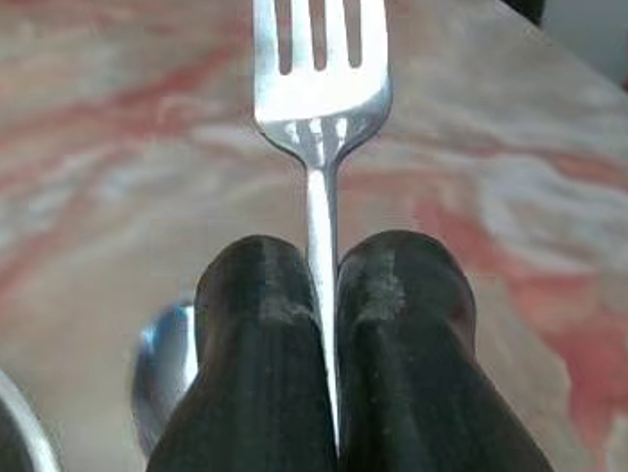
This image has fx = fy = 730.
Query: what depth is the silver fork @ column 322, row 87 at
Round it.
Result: ~5 inches
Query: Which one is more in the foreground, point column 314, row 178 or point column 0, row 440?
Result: Point column 314, row 178
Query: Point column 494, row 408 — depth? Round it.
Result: ~3 inches
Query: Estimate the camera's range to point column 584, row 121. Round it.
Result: ~15 inches
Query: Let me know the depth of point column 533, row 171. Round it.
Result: ~14 inches
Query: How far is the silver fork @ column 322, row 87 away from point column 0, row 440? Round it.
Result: ~5 inches
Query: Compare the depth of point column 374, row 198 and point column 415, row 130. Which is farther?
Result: Point column 415, row 130
